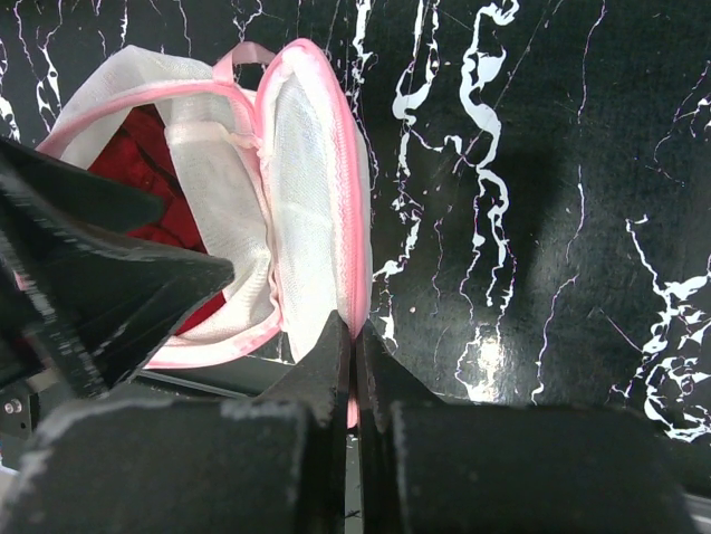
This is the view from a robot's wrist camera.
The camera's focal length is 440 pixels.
Input: farther from camera: the spot at (x=172, y=454) or the spot at (x=636, y=156)?
Output: The spot at (x=636, y=156)
Input: nearer the camera? the spot at (x=440, y=206) or the spot at (x=448, y=393)
Output: The spot at (x=448, y=393)
Input: Please determine how far apart the spot at (x=682, y=241) and the spot at (x=259, y=293) are. In mm, please.
Output: 228 millimeters
Input: Distance of the spot at (x=259, y=293) from the lens? In mm, please.
Output: 235 millimeters
Input: How far off is the spot at (x=255, y=191) from whoever took this picture? In mm, please.
Output: 237 millimeters
Input: How much distance separates the camera from the spot at (x=682, y=241)? In mm, please.
Output: 229 millimeters
